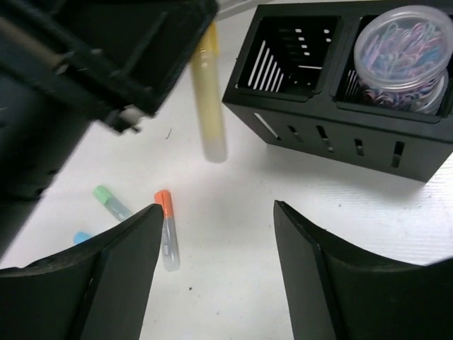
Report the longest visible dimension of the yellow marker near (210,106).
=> approx. 8.5 centimetres
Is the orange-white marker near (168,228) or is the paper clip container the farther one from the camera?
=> the orange-white marker
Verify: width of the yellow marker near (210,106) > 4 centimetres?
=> no
